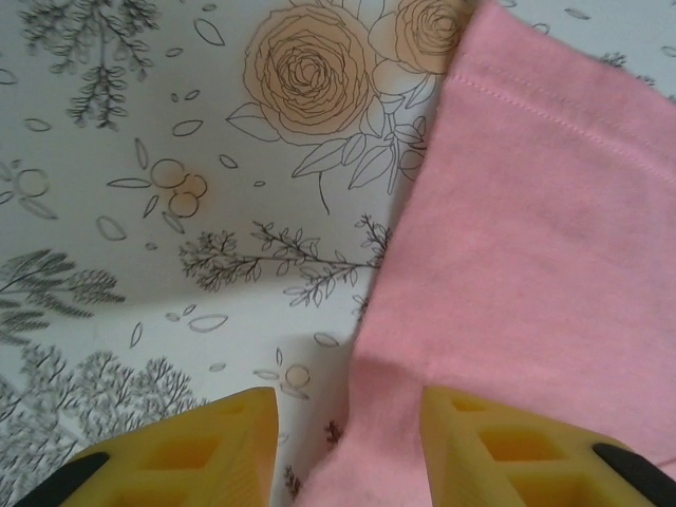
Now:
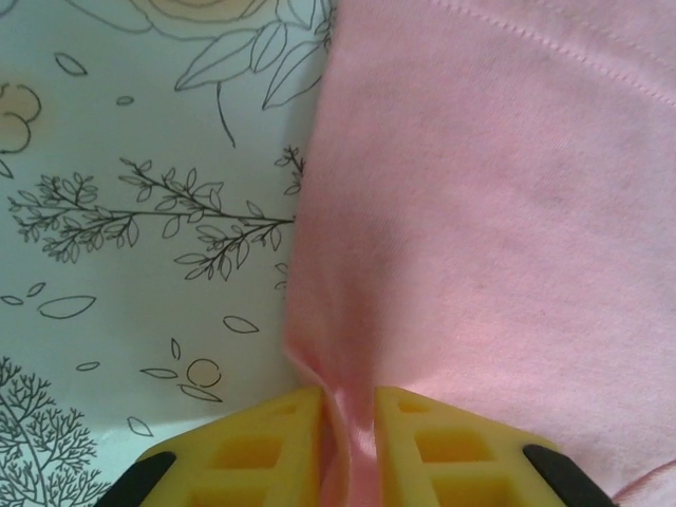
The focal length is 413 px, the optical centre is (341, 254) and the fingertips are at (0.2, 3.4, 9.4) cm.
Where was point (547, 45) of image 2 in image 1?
[576, 131]
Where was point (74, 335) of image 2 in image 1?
[210, 343]
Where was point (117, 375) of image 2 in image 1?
[237, 375]
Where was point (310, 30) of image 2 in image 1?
[381, 138]
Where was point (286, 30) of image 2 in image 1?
[366, 138]
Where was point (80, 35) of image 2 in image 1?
[236, 143]
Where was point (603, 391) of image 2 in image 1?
[615, 391]
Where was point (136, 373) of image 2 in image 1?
[250, 374]
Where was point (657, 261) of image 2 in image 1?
[655, 291]
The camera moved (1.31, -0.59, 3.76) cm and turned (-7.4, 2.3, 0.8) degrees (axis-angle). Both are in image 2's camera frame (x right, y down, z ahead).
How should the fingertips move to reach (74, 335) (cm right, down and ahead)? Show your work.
Match in image 1: (210, 343)
Lens distortion: small
Corrected for the turn = (210, 343) rotated by (7.4, -2.3, -0.8) degrees = (195, 291)
Parallax in x = 195 - 74 = 121 px
Pixels from centre = 195 - 341 = -146 px
Depth = (focal length * move right - pixels from centre * move ahead) / parallax = (413 * 1.31 - (-146) * 3.76) / 121 = (541.03 - (-548.96)) / 121 = 1089.99 / 121 = 9.0 cm
Right of the camera = (x - centre x) * depth / focal length = (74 - 341) * 9.0 / 413 = -5.8 cm
Down from the camera = (y - centre y) * depth / focal length = (335 - 254) * 9.0 / 413 = 1.8 cm
Offset = (right, down, depth) - fingertips = (-5.8, 1.8, 9.0) - (0.2, 3.4, 9.4) = (-6.0, -1.6, -0.4) cm
Between the fingers? no
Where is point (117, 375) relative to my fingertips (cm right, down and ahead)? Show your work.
Match in image 1: (237, 375)
Lens distortion: small
Corrected for the turn = (237, 375) rotated by (7.4, -2.3, -0.8) degrees = (224, 321)
Parallax in x = 224 - 117 = 107 px
Pixels from centre = 224 - 341 = -117 px
Depth = (focal length * move right - pixels from centre * move ahead) / parallax = (413 * 1.31 - (-117) * 3.76) / 107 = (541.03 - (-439.92)) / 107 = 980.95 / 107 = 9.2 cm
Right of the camera = (x - centre x) * depth / focal length = (117 - 341) * 9.2 / 413 = -5.0 cm
Down from the camera = (y - centre y) * depth / focal length = (375 - 254) * 9.2 / 413 = 2.7 cm
Offset = (right, down, depth) - fingertips = (-5.0, 2.7, 9.2) - (0.2, 3.4, 9.4) = (-5.2, -0.7, -0.2) cm
Between the fingers? no
